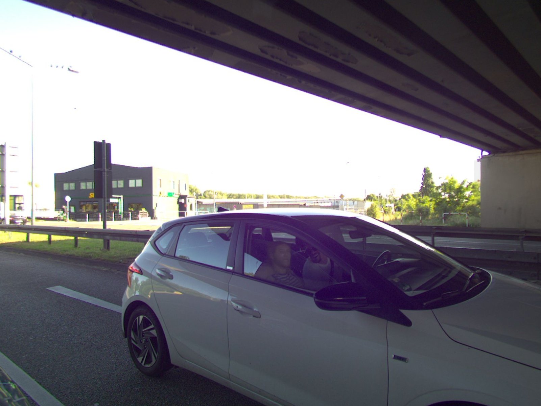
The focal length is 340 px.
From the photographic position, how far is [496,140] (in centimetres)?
1899

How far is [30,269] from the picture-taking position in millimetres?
8482

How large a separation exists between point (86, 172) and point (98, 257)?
4777 centimetres

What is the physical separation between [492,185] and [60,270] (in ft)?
76.7

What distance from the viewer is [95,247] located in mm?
11733

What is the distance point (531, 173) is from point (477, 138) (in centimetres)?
516

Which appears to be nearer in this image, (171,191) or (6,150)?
(6,150)

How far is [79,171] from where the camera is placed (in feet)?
166

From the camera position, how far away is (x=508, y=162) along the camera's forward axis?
830 inches

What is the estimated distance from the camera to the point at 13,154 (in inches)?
825

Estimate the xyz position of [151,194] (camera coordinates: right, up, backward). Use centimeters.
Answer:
(-1694, 122, -4739)

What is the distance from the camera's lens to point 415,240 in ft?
9.34

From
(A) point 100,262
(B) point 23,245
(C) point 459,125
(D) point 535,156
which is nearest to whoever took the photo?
(A) point 100,262

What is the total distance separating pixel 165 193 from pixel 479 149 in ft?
134

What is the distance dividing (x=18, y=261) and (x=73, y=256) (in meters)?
1.97

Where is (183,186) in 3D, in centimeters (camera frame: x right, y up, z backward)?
(-1484, 263, -5657)

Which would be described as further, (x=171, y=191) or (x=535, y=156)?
(x=171, y=191)

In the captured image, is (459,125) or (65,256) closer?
(65,256)

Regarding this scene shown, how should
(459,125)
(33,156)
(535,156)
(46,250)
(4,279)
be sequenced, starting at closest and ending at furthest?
(4,279) < (46,250) < (459,125) < (33,156) < (535,156)

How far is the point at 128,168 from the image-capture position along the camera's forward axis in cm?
4822

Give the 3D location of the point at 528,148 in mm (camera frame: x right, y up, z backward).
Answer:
(15501, 3225, -20820)

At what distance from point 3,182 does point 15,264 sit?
14975mm

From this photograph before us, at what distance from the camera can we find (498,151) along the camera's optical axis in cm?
2205
